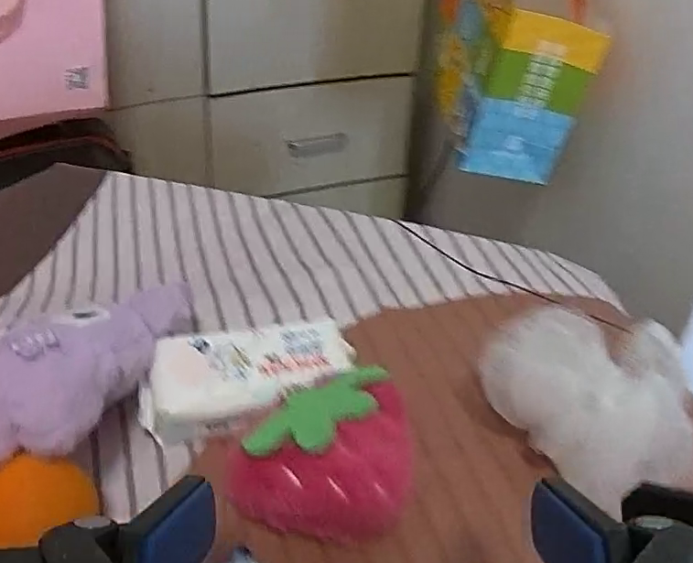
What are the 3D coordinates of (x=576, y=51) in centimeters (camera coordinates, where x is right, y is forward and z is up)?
(22.3, 62.1, 22.9)

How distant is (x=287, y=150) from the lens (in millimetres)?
1082

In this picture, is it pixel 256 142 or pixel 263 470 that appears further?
pixel 256 142

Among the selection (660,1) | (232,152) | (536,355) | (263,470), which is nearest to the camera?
(263,470)

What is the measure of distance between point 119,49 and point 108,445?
0.768 metres

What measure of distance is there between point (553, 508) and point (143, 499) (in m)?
0.159

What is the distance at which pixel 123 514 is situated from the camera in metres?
0.224

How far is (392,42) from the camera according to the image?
1.045 metres

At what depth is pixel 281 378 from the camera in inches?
10.15

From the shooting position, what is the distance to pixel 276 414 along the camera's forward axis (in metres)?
0.221

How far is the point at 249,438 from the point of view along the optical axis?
212 millimetres

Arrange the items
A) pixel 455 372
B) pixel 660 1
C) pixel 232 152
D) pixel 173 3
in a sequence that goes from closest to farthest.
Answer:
pixel 455 372
pixel 660 1
pixel 173 3
pixel 232 152

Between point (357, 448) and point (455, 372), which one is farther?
point (455, 372)

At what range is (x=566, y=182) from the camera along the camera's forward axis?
0.776 m

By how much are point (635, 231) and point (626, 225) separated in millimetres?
14

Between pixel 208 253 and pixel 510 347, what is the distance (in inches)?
7.50

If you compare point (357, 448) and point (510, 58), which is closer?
point (357, 448)

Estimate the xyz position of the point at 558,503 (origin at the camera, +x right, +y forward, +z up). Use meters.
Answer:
(0.041, 0.124, -0.043)

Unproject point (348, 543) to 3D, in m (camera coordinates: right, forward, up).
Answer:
(0.000, 0.220, -0.088)

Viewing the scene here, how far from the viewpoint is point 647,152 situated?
0.631 m

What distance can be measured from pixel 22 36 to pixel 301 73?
1.464 feet

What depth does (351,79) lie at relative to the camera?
3.454ft

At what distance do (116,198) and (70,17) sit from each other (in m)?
0.414
